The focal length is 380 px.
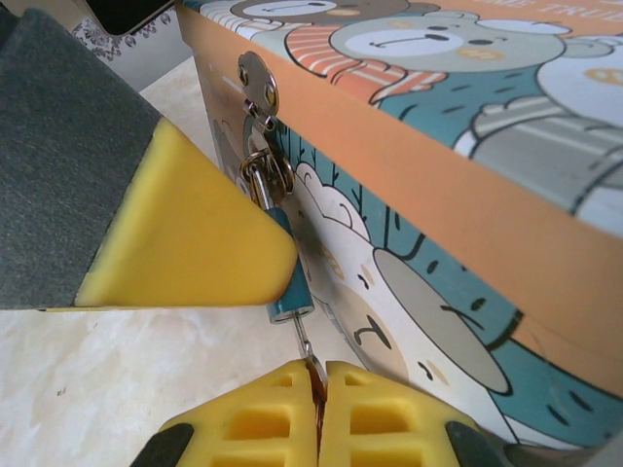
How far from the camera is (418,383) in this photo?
81 millimetres

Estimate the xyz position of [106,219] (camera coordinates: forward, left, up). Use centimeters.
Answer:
(6.3, 3.4, 0.3)

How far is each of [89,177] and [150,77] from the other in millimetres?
582

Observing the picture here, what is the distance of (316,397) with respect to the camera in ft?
0.246

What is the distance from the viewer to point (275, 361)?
16.1 cm

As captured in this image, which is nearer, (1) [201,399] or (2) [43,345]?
(1) [201,399]

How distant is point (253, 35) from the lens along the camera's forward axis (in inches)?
3.48

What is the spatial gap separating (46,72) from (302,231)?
0.067 meters

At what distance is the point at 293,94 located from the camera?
3.03 inches

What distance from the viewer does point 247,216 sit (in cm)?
7.6

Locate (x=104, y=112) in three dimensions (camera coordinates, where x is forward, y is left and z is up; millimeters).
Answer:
(65, 36, 22)

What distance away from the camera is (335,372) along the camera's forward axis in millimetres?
84

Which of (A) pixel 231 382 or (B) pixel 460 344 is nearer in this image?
(B) pixel 460 344

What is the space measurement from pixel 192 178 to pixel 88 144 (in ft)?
0.058

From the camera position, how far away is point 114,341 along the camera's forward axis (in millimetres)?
208

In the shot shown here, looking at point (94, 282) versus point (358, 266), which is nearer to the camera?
point (94, 282)

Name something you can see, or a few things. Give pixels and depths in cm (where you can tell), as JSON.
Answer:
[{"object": "key", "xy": [303, 341]}, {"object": "cartoon-printed box", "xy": [467, 175], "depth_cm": 4.7}, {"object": "hasp", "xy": [260, 77], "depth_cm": 8.8}, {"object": "padlock", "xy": [290, 297], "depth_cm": 8.7}]
